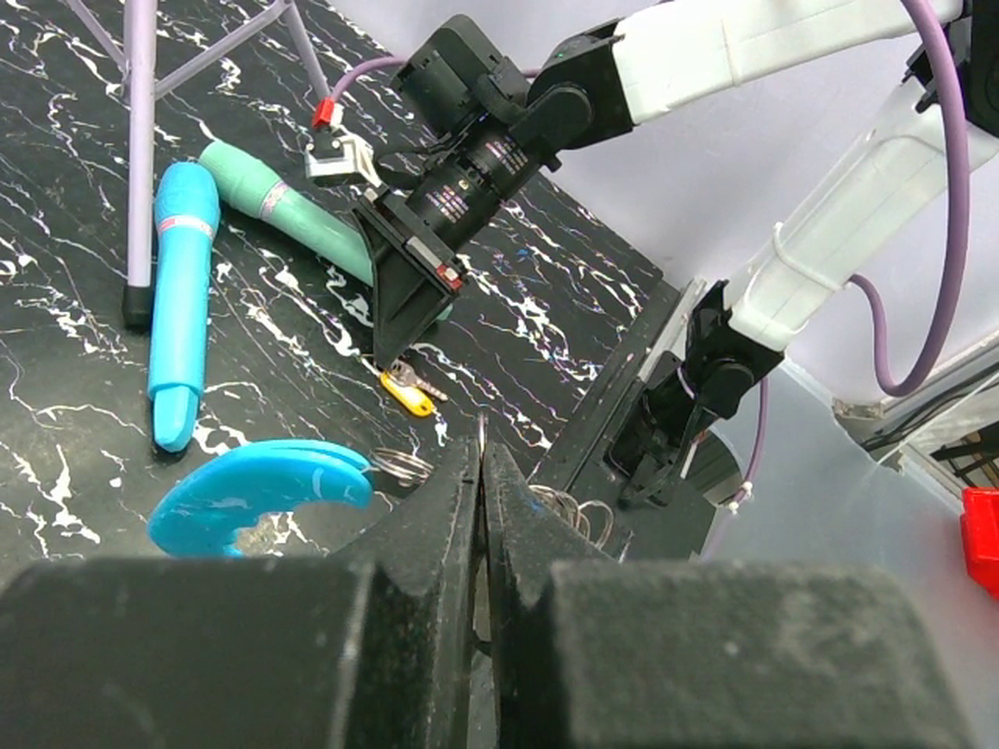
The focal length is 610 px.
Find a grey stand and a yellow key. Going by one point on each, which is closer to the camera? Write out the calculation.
Grey stand: pixel (136, 61), depth ≈ 36.2 cm
Yellow key: pixel (411, 397), depth ≈ 47.8 cm
Depths: 36.2 < 47.8
Closer to the camera: grey stand
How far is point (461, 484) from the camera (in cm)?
11.0
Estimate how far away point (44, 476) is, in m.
0.334
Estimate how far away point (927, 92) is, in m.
0.352
